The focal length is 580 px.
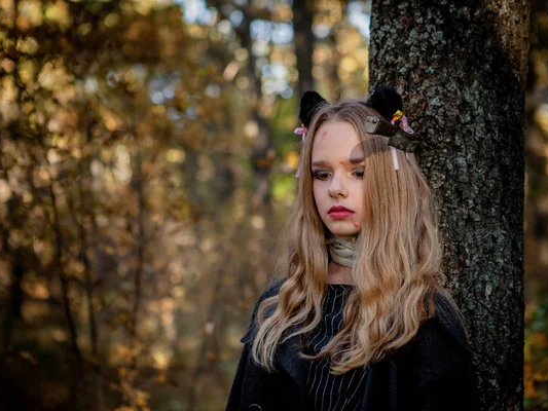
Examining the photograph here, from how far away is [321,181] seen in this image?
2364 millimetres

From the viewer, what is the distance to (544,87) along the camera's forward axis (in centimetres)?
1107

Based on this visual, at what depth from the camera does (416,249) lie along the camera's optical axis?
225 cm

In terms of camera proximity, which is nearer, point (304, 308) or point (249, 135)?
point (304, 308)

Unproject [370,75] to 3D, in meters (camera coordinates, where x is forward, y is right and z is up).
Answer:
(2.59, 0.43, 0.58)

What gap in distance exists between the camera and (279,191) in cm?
1402

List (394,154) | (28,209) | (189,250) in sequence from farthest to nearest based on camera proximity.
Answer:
(189,250) → (28,209) → (394,154)

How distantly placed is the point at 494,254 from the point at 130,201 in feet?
13.5

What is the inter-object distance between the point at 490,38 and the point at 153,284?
507 centimetres

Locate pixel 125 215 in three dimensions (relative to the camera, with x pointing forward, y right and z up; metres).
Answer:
(5.07, -1.29, -0.09)

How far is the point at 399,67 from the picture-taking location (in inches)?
96.4

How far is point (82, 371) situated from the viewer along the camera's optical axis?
473cm

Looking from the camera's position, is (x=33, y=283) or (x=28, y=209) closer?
(x=28, y=209)

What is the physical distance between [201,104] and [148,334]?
11.7 feet

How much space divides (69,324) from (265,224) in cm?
391

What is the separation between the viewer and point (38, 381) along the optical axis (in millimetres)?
7765

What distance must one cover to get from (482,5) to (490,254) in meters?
1.02

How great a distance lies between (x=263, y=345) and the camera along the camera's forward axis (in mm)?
2384

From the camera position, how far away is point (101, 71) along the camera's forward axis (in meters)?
4.78

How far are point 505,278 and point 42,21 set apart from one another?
394cm

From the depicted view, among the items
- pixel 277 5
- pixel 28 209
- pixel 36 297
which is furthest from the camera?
pixel 277 5

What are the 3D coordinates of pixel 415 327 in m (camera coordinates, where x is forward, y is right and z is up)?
(2.04, 0.50, -0.43)

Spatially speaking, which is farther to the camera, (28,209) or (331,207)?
(28,209)
